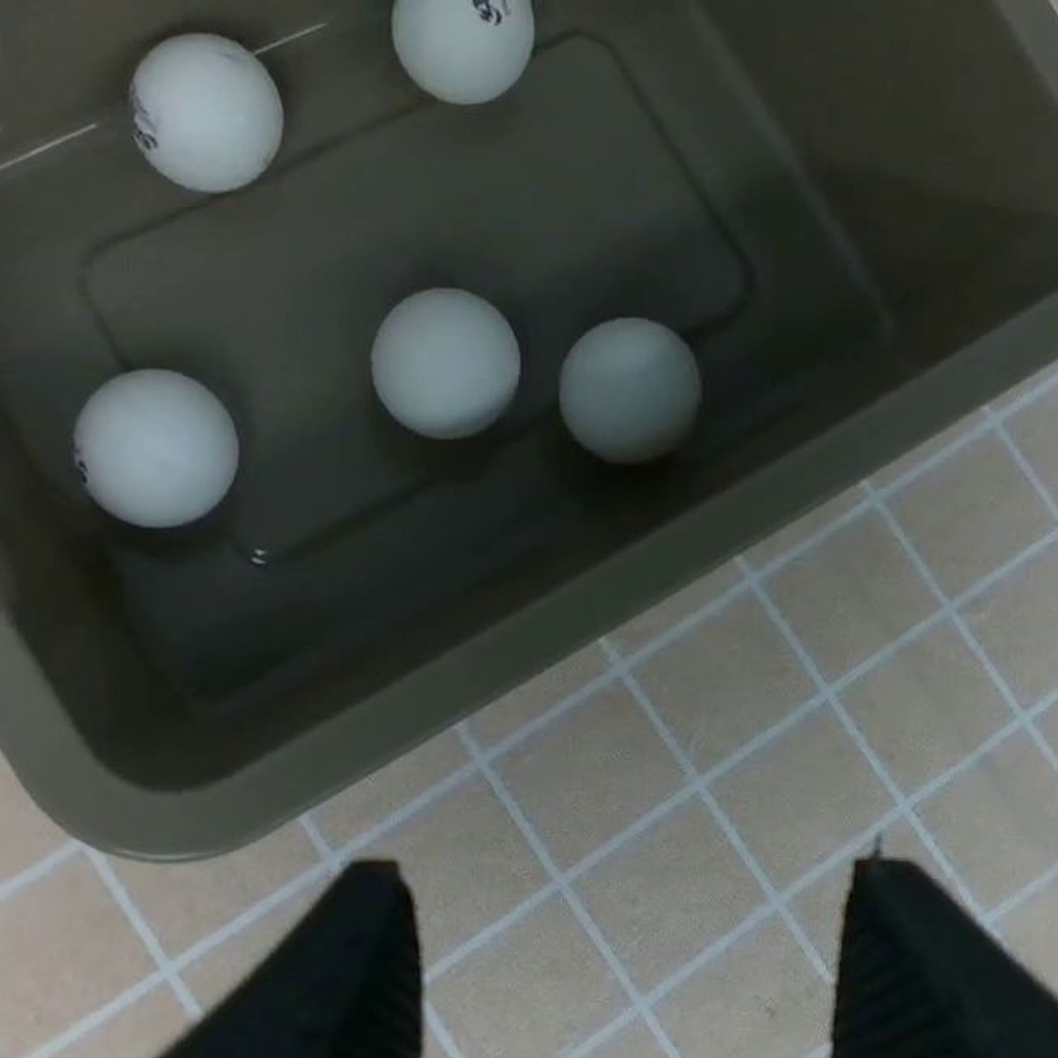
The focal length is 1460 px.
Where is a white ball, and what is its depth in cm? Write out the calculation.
Location: (204, 94)
Endpoints: (133, 113), (281, 113)
Size in pixels = 281 - 133 = 148 px
Real size ~ 3.9 cm
Distance = focal length * real size / size in pixels = 1460 * 3.9 / 148 = 38.5 cm
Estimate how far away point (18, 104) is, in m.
0.385
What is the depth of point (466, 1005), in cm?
38.7
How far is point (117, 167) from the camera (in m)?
0.411
